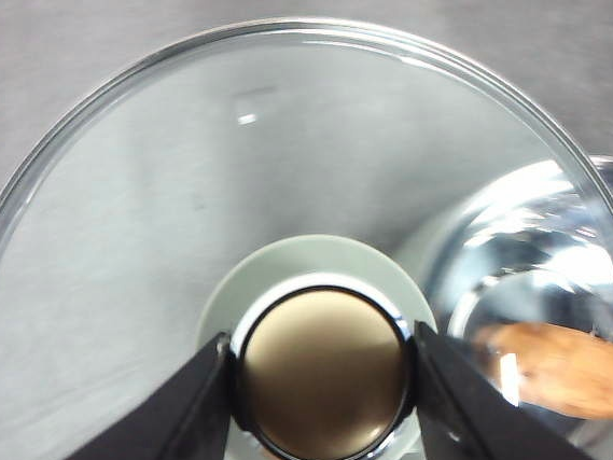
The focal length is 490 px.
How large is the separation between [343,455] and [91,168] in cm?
38.4

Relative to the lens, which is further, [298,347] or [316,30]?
[316,30]

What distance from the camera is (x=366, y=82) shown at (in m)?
0.446

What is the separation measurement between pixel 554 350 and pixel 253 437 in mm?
281

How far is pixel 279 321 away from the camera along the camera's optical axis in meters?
0.115

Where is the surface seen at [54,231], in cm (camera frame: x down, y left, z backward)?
(0.1, 20.7, -41.6)

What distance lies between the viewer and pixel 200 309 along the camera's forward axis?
404mm

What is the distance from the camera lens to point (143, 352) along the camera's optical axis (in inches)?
15.61

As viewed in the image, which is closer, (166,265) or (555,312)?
(555,312)

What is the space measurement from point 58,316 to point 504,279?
1.126ft

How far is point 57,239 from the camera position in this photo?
41.5 centimetres

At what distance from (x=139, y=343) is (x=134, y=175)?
0.141 metres

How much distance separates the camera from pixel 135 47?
1.485 feet

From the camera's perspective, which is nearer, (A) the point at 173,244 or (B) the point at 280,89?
(A) the point at 173,244

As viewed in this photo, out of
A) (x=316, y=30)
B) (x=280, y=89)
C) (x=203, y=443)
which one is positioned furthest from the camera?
(x=280, y=89)

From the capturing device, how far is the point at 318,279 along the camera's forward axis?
0.119 metres

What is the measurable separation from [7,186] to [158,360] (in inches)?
9.99

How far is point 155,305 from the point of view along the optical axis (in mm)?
404

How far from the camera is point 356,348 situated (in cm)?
11.4

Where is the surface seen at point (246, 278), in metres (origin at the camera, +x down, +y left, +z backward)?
(0.013, 0.016, -0.132)

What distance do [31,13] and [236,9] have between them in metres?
0.186

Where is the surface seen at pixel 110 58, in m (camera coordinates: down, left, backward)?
(-0.155, 0.176, -0.450)

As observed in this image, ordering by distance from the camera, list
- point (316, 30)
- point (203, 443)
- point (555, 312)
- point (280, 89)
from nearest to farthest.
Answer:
point (203, 443)
point (316, 30)
point (555, 312)
point (280, 89)
